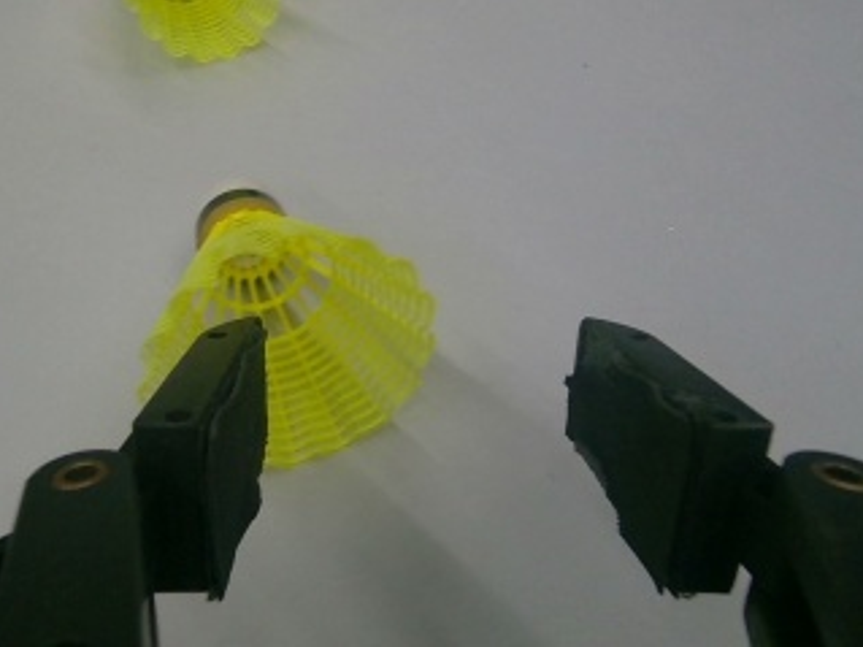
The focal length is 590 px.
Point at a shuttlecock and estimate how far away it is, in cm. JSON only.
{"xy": [204, 28], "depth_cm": 24.6}
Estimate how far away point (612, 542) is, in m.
0.137
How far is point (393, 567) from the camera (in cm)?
13.2
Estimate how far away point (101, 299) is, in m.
0.172
